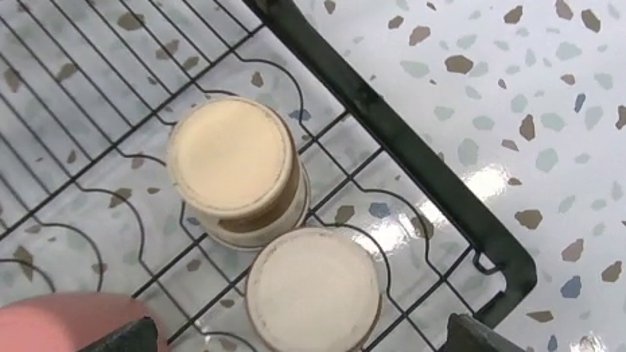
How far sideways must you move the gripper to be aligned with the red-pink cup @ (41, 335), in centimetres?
left by 11.8
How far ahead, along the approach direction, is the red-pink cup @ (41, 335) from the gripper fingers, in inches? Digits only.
1.6
